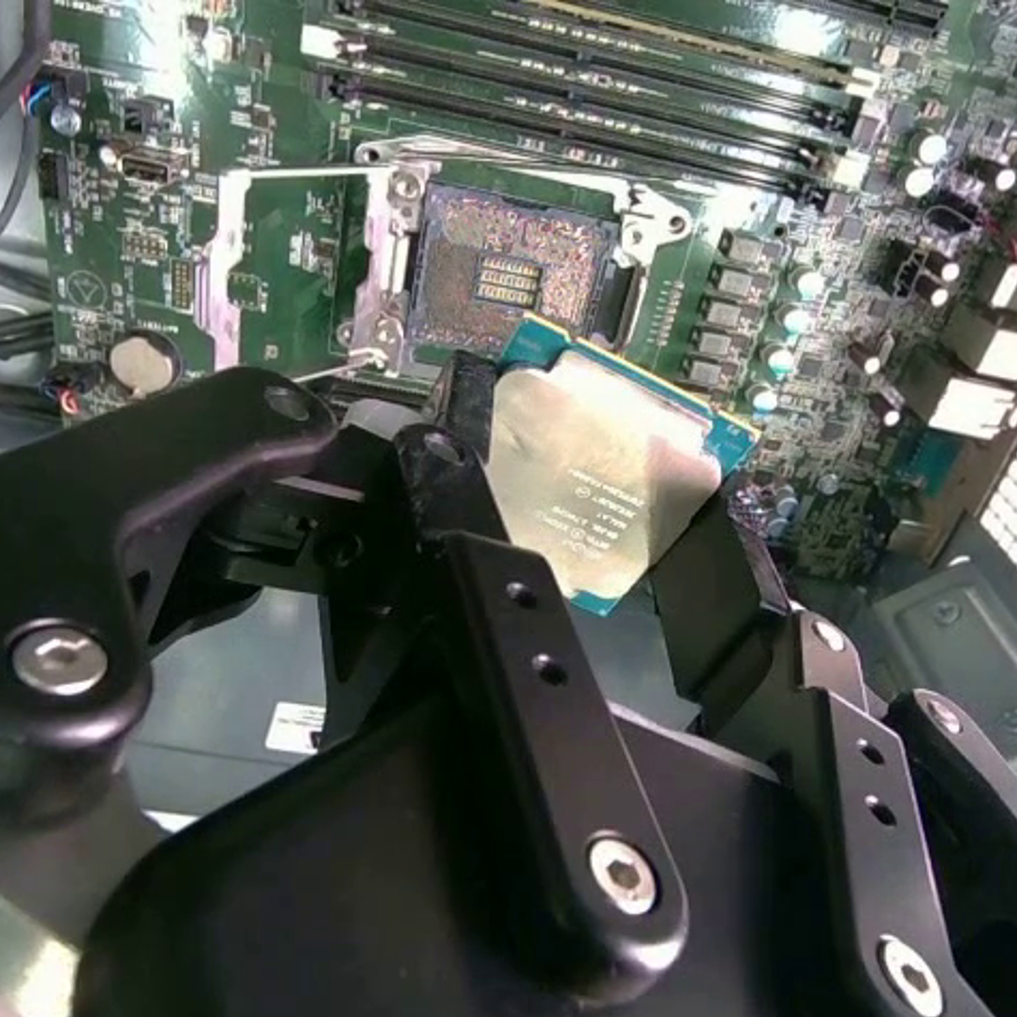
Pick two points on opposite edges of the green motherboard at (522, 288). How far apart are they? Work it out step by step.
Real size ≈ 29.1 cm
Endpoints: (54, 288), (966, 288)
Size in the image = 966 − 54 = 912 px
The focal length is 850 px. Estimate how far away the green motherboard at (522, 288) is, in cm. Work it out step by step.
Distance from the camera = focal length × real size / size in the image = 850 × 29.1 / 912 = 27.1 cm
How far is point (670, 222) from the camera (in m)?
0.259
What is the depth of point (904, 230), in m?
0.262
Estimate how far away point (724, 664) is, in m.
0.129
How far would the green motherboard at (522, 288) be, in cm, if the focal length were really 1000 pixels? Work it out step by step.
Distance from the camera = focal length × real size / size in the image = 1000 × 29.1 / 912 = 31.9 cm
